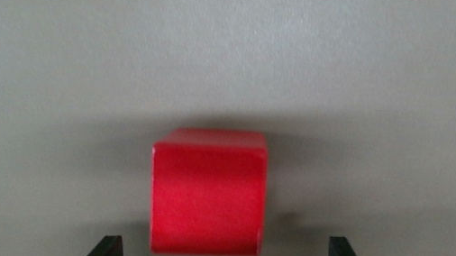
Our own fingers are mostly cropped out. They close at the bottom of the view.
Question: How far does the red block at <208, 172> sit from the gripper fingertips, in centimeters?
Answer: 4.2

